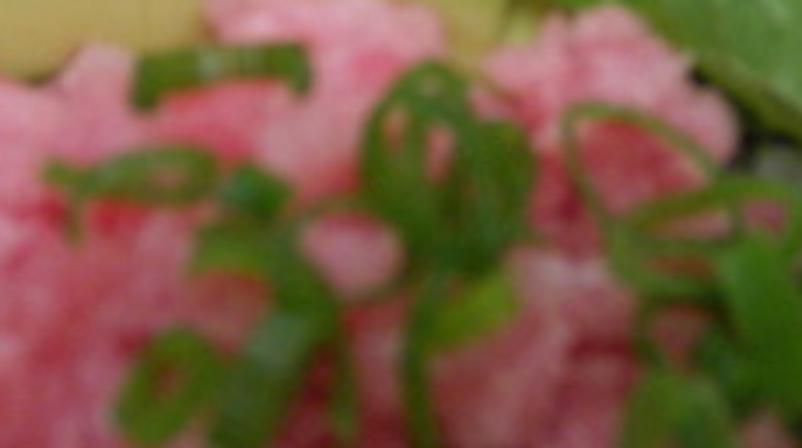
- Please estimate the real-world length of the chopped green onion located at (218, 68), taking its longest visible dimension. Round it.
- 1cm
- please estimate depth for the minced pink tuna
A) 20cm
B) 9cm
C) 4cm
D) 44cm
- A) 20cm
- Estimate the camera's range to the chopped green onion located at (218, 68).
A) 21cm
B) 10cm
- A) 21cm
